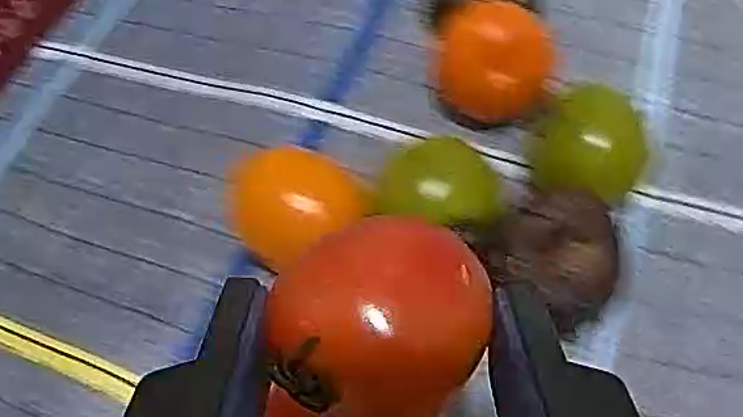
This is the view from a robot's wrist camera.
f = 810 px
First claim: the red tomato located at (380, 320) is closer to the camera than the dark brown wrinkled fruit located at (554, 244). Second claim: the dark brown wrinkled fruit located at (554, 244) is closer to the camera than the red tomato located at (380, 320). Which should be accepted, the second claim or the first claim? the first claim
A point one quarter of the way from the dark brown wrinkled fruit located at (554, 244) toward the red tomato located at (380, 320) lies on which side of the dark brown wrinkled fruit located at (554, 244), right or left? left
Starting at the dark brown wrinkled fruit located at (554, 244) and applying the offset to the red tomato located at (380, 320) twice, on which side of the red tomato located at (380, 320) do you land, right or left? left
If someone wrongly assumed the dark brown wrinkled fruit located at (554, 244) and the red tomato located at (380, 320) were equally far from the camera, would they overestimate or underestimate how big the red tomato located at (380, 320) is compared with the dark brown wrinkled fruit located at (554, 244)? overestimate
